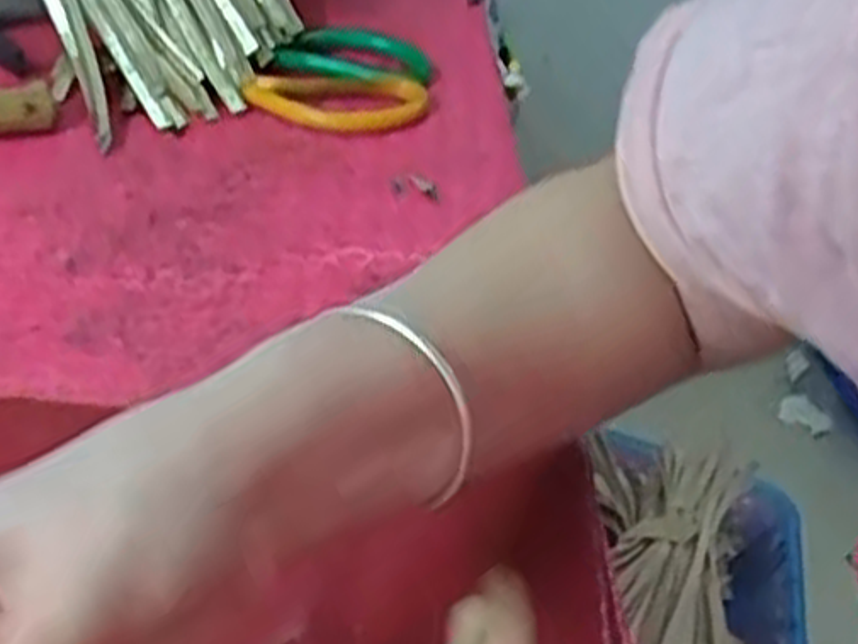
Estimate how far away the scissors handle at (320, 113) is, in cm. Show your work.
Opposite edges: (246, 102), (430, 102)
True size: about 9.5 cm
Size in pixels = 430 - 246 = 184 px
Focal length: about 1230 px
Distance = focal length * true size / size in pixels = 1230 * 9.5 / 184 = 63.5 cm
